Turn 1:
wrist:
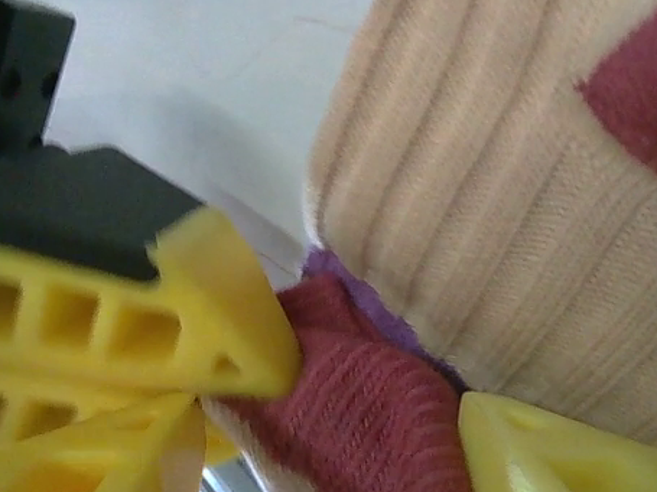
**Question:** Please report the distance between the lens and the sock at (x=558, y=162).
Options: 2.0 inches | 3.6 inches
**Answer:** 3.6 inches

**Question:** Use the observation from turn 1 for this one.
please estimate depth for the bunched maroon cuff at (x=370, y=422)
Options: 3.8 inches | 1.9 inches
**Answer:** 3.8 inches

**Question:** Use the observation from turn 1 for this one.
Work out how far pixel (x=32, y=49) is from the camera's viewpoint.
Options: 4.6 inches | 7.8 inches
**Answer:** 4.6 inches

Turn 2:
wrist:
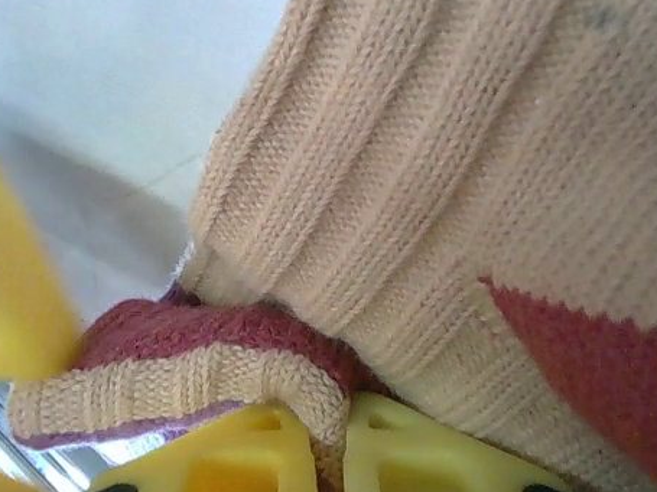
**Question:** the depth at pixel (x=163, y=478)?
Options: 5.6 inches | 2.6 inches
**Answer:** 2.6 inches

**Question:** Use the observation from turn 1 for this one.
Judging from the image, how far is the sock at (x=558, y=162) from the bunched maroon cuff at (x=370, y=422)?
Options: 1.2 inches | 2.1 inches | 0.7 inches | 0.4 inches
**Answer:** 2.1 inches

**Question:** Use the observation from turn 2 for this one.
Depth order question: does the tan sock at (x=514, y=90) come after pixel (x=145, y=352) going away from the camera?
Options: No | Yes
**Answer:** No

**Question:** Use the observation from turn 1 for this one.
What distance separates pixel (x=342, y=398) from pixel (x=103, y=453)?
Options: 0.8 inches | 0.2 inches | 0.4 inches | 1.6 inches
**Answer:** 1.6 inches

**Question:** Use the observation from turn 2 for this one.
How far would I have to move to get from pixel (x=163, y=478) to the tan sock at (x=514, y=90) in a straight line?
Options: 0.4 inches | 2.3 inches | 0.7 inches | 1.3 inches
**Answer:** 2.3 inches

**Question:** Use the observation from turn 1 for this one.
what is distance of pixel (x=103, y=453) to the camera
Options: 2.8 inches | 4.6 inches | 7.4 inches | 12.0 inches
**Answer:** 2.8 inches

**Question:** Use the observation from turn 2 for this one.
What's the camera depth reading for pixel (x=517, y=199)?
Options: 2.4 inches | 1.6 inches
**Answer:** 2.4 inches

